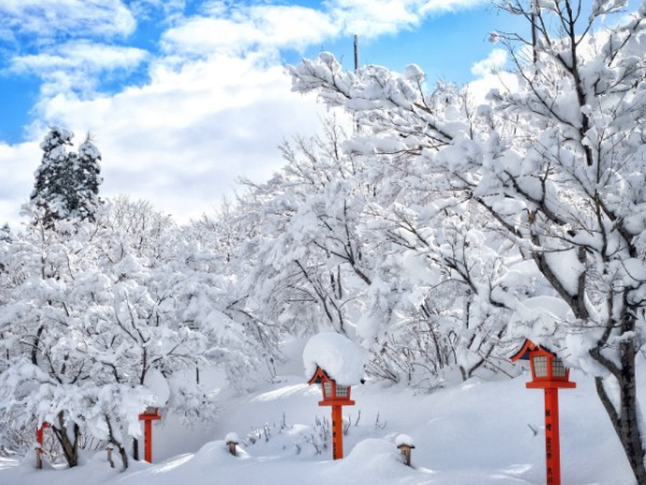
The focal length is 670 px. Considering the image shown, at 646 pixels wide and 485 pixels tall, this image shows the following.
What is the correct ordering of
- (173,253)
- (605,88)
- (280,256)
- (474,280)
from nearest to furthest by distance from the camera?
(605,88) → (474,280) → (280,256) → (173,253)

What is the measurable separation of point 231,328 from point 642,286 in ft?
42.5

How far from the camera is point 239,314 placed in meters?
20.2

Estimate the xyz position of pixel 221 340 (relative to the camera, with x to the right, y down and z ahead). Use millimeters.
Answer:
(-2672, 2584, 17750)

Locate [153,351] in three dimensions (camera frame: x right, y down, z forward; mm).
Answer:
(-3618, 2319, 14336)

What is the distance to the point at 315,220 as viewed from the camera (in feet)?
47.8

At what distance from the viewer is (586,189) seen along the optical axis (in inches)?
253

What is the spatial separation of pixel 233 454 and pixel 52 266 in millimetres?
7645

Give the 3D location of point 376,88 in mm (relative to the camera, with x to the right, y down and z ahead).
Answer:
(555, -1598, 6992)

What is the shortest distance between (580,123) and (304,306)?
12.9 m

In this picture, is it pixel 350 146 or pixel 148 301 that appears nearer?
pixel 350 146

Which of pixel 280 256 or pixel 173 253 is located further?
pixel 173 253

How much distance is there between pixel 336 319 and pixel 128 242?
29.3ft

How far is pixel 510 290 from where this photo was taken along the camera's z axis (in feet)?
28.8

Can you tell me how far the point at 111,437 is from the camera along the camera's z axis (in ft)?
44.2

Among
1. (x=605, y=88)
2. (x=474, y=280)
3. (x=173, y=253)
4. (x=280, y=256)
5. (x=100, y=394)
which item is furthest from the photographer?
(x=173, y=253)

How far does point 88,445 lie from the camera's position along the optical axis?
23.2 meters

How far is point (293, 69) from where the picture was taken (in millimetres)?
7297

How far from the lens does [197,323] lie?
1855 cm

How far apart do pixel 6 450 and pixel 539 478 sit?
13.6 metres

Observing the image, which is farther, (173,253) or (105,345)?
(173,253)

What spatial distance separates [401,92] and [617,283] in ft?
9.57

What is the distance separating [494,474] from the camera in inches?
377
